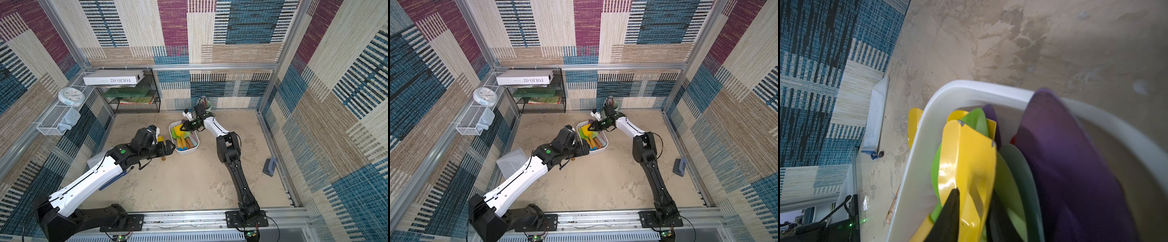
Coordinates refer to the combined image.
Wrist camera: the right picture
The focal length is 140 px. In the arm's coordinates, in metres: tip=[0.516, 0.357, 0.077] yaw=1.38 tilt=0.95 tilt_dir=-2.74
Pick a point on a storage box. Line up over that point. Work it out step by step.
Storage box: pixel (969, 87)
Spot straight below the gripper: (972, 197)
Gap right in the image: about 0.007 m, ignoring height (the point only appears left of the landing spot because of the viewpoint)
Gap up in the image: about 0.073 m
Image right, in the arm's axes = (cos(yaw), sin(yaw)) = (cos(1.38), sin(1.38)) = (0.190, 0.982)
Image up, in the arm's axes = (-sin(yaw), cos(yaw)) = (-0.982, 0.190)
Move = gap right * image right + gap up * image up = 0.007 * (0.190, 0.982) + 0.073 * (-0.982, 0.190) = (-0.070, 0.021) m
Goal = tip + move = (0.516, 0.357) + (-0.070, 0.021) = (0.446, 0.378) m
Length of the move = sqrt((-0.070)^2 + 0.021^2) = 0.073 m
Lined up already (within 0.02 m)? 0.073 >= 0.02, so no
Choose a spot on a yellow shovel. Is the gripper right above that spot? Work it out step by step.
Yellow shovel: pixel (969, 151)
Spot straight below the gripper: (972, 197)
Gap right in the image: about 0.000 m
Gap up in the image: about 0.030 m
Image right, in the arm's axes = (cos(yaw), sin(yaw)) = (cos(1.38), sin(1.38)) = (0.190, 0.982)
Image up, in the arm's axes = (-sin(yaw), cos(yaw)) = (-0.982, 0.190)
Move = gap right * image right + gap up * image up = 0.000 * (0.190, 0.982) + 0.030 * (-0.982, 0.190) = (-0.029, 0.006) m
Goal = tip + move = (0.516, 0.357) + (-0.029, 0.006) = (0.487, 0.363) m
Length of the move = sqrt((-0.029)^2 + 0.006^2) = 0.030 m
Lined up (within 0.02 m)? 0.030 >= 0.02, so no
